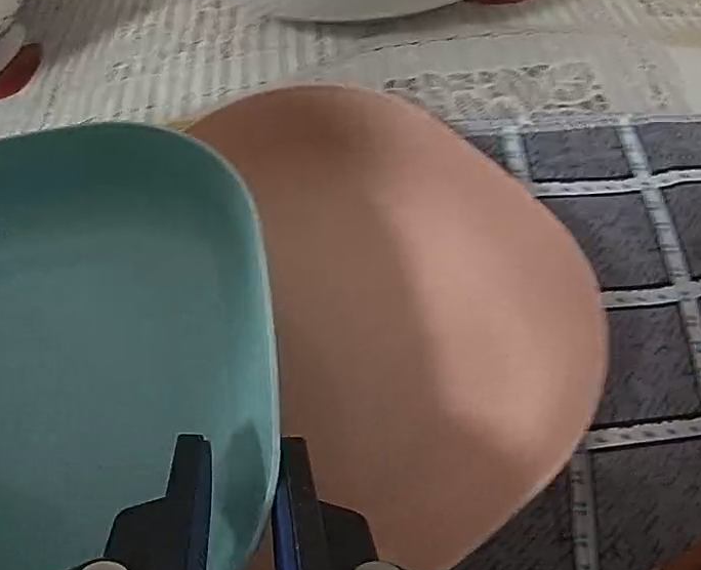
i need the depth for the pink plate near (x=423, y=314)
Measure in inches. Roughly is fine. Spell it out.
Answer:
Seven inches.
Give an estimate of the distance between the pink plate near (x=423, y=314) and the surface at (x=110, y=186). Measure in inches. Roughly is fine. Spell it out.
Answer:
Four inches.
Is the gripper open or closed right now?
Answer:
Partly open
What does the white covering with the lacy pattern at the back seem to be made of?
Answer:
Fabric, with lace-like detail
What distance separates the teal plate near (x=44, y=355) from the camera? Measure in inches. Roughly is fine. Spell it out.
Answer:
Six inches.
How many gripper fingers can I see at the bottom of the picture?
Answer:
There are two gripper fingers.
